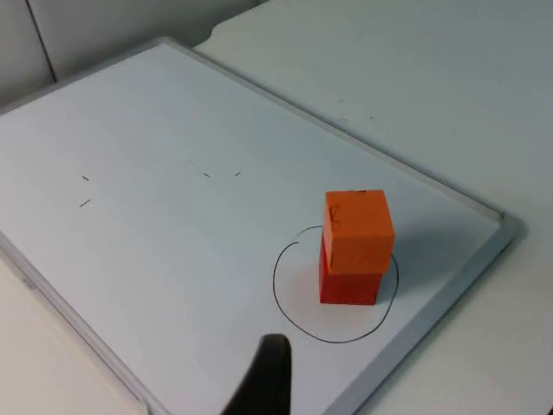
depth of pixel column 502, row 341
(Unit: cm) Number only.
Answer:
47.1
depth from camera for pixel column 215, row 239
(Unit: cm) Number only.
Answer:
55.6
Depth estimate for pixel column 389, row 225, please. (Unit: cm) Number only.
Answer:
42.8
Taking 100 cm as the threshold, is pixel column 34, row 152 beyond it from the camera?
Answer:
nope
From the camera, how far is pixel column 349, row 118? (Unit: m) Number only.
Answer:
0.715
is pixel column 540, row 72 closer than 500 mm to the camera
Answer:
nope
